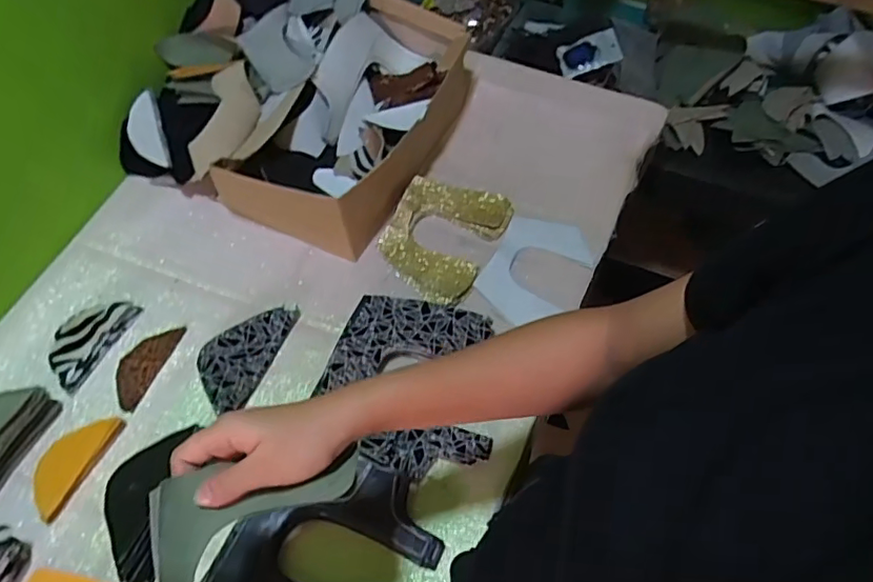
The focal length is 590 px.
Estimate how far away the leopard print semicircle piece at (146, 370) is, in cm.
64.4
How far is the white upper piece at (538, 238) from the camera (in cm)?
71.2
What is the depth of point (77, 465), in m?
0.58
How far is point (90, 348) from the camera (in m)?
0.64
